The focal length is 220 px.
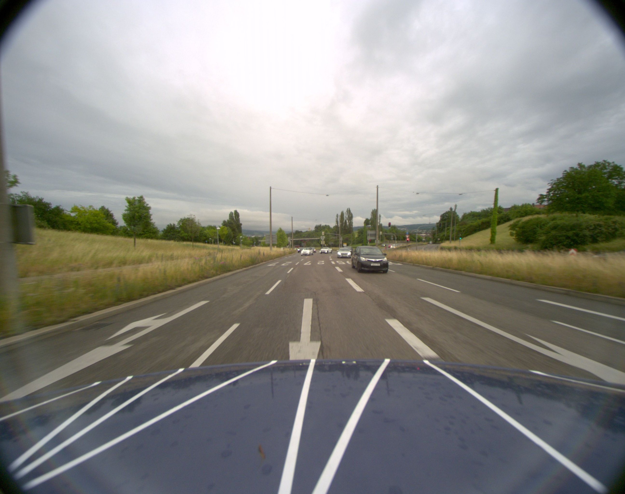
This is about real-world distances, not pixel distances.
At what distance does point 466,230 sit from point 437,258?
7406 cm

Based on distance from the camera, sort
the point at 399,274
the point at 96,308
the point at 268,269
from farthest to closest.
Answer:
the point at 268,269 → the point at 399,274 → the point at 96,308

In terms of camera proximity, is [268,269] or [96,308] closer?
[96,308]

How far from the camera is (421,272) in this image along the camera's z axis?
13.2m

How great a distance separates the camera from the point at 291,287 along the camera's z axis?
9155mm

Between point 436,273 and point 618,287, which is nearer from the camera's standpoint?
point 618,287

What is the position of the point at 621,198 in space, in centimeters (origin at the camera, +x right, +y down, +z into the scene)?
(5232, -869, 3734)

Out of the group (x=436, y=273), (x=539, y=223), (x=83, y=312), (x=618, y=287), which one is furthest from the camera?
(x=539, y=223)

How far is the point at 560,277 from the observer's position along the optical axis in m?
8.22

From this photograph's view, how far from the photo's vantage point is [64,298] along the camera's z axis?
5211 millimetres

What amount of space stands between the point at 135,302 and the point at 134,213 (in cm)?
1933

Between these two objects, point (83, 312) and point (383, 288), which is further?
point (383, 288)

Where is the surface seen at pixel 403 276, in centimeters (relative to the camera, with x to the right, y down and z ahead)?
(468, 143, 1148)

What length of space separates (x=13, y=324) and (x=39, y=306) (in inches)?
38.6

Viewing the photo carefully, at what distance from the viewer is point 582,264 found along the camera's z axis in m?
8.22

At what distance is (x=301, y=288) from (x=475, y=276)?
898cm

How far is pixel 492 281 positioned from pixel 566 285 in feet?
8.13

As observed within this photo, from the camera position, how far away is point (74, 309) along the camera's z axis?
201 inches

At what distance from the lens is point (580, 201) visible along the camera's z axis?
134 ft

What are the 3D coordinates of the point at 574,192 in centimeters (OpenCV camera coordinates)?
(4749, -1030, 4006)

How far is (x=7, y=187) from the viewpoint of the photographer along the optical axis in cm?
1143

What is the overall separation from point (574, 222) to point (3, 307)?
1704 inches

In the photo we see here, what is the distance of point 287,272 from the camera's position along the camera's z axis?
1432cm
